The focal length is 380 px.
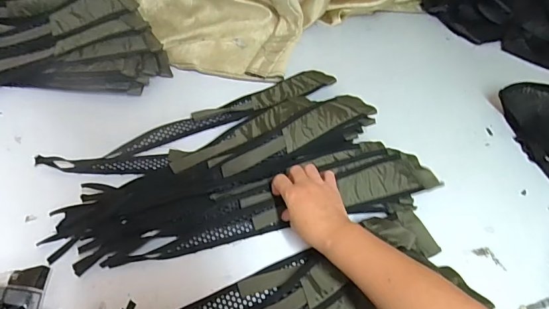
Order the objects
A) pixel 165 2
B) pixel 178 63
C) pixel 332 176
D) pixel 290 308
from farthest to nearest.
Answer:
pixel 165 2
pixel 178 63
pixel 332 176
pixel 290 308

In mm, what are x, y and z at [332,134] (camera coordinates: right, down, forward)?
(101, -35, 652)

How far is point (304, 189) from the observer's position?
20.01 inches

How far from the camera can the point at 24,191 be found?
57.3 centimetres

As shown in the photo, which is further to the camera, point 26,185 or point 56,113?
point 56,113

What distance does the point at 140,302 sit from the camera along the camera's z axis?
488 millimetres

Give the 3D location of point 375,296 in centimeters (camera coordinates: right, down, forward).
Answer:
(10.8, 15.1, 39.9)

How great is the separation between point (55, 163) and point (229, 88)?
34.2cm

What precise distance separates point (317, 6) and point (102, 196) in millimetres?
616

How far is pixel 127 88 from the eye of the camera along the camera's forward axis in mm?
721

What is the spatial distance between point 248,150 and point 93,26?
0.443 meters

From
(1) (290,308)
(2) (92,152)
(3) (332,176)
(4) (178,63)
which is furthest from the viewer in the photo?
(4) (178,63)

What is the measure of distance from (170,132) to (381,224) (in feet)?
1.260

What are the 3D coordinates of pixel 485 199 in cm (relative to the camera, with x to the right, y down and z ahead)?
(35.8, 7.7, 63.8)

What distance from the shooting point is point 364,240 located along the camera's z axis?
0.436 metres

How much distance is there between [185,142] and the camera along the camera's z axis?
653 mm

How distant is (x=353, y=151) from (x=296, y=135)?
10.0cm

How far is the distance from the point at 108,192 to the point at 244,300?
252mm

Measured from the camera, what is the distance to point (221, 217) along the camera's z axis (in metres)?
0.558

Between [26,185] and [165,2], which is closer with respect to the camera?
[26,185]

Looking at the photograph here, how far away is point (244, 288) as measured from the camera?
0.509 metres

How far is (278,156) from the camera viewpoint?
62.6cm
